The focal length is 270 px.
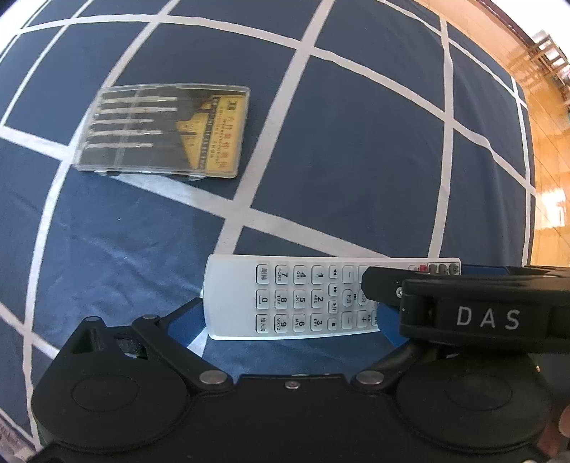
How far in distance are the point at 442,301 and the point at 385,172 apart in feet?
0.445

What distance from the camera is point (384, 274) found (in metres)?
0.112

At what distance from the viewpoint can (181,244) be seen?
6.26 inches

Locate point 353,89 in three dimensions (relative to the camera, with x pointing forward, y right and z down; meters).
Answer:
(0.190, 0.055, -0.115)

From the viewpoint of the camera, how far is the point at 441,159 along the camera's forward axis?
0.195 m

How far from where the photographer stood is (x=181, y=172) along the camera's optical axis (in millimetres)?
158

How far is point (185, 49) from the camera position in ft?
0.574

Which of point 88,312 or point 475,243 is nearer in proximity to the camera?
point 88,312

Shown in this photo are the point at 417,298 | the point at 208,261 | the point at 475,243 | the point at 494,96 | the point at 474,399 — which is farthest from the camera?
the point at 494,96

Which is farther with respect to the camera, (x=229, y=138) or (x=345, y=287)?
(x=229, y=138)

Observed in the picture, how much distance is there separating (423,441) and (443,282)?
48mm

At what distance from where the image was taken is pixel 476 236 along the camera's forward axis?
0.193m

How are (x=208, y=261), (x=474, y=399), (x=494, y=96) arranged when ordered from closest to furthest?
(x=474, y=399) → (x=208, y=261) → (x=494, y=96)

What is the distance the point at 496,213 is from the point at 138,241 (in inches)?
12.08

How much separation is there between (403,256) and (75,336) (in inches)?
7.75

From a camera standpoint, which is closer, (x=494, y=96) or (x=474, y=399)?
(x=474, y=399)

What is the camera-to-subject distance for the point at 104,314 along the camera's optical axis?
0.476ft

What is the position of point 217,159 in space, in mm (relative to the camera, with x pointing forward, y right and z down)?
(161, -42, -45)

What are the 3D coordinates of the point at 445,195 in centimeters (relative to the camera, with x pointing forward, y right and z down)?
(19.2, 13.3, -3.0)

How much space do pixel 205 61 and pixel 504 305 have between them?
0.766ft

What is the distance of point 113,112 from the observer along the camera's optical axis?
0.152m

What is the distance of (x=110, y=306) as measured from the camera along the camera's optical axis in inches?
5.78

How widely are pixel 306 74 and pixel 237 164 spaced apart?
0.321 feet
